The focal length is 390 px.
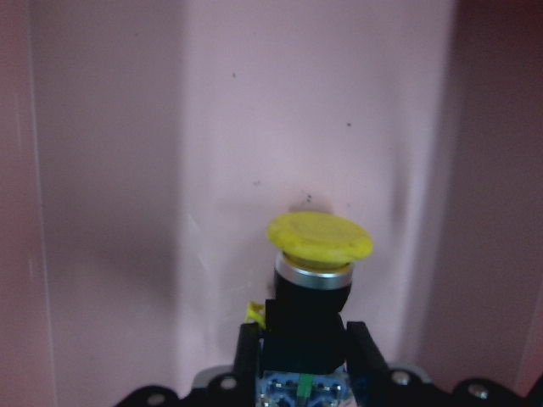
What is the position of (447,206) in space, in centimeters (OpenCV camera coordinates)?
(7.2, 0.1, 16.1)

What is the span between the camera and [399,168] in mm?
157

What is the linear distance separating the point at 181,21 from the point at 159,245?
86mm

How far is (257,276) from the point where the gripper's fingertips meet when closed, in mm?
34

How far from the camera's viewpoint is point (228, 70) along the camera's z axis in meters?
0.146

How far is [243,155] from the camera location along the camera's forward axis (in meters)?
0.154

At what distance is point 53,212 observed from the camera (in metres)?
0.155

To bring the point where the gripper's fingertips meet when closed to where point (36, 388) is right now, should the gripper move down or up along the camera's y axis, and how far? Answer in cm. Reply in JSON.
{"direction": "down", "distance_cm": 2.0}

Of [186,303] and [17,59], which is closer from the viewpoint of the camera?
[17,59]

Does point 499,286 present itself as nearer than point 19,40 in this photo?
No

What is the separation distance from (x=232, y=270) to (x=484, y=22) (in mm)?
136

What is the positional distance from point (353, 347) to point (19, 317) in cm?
12.6

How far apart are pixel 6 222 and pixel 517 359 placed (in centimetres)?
22.0

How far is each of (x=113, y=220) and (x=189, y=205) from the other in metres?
0.031

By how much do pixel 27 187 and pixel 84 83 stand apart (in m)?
0.045

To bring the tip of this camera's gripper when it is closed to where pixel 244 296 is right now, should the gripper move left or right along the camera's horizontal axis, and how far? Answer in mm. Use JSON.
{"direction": "left", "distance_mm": 24}

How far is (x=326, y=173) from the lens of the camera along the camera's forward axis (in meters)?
0.157

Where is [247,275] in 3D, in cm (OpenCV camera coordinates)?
(-1.1, 3.0, 16.6)

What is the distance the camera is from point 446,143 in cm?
15.5

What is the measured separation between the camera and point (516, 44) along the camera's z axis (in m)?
0.147

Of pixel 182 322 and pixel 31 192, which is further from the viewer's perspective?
pixel 182 322

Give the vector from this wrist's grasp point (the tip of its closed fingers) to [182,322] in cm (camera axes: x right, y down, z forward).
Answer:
(-5.1, -0.7, 0.9)

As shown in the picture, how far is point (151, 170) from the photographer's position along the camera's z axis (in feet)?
0.504

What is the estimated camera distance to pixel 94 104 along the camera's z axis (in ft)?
0.480

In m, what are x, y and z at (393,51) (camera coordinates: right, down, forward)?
(0.045, -0.057, 0.146)
